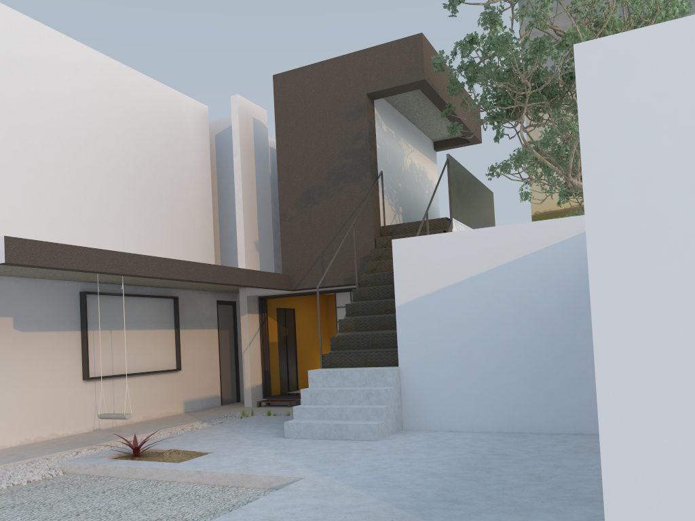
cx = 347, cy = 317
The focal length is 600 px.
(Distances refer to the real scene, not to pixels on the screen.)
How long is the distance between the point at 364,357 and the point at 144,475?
9.74ft

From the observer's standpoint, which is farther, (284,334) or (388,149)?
(284,334)

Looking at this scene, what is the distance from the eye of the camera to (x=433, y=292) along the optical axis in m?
6.87

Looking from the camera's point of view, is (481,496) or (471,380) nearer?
(481,496)

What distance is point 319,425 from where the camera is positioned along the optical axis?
6.65 metres

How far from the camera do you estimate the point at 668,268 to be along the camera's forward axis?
7.45 ft

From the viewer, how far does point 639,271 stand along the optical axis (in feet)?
7.59

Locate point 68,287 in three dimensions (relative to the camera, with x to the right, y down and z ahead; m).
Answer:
(-3.98, -0.43, 8.54)

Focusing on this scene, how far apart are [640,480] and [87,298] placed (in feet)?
26.9

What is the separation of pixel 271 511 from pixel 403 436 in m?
2.87

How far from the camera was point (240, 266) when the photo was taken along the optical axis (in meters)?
11.1

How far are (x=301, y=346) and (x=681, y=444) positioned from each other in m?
10.6

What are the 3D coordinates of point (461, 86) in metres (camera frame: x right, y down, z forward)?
(1.68, -3.40, 8.82)

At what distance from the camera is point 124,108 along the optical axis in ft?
31.8

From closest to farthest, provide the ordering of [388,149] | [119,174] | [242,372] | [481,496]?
[481,496], [119,174], [388,149], [242,372]

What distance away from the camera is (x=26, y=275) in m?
7.75

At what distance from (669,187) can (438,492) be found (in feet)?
8.62

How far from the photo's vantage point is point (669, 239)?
7.45 feet

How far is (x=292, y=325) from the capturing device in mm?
12399

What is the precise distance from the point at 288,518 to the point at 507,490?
1.52m

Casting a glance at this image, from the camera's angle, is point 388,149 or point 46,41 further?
point 388,149

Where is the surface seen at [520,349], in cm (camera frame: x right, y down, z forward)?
(186, 34, 643)

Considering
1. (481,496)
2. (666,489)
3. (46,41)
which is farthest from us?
(46,41)
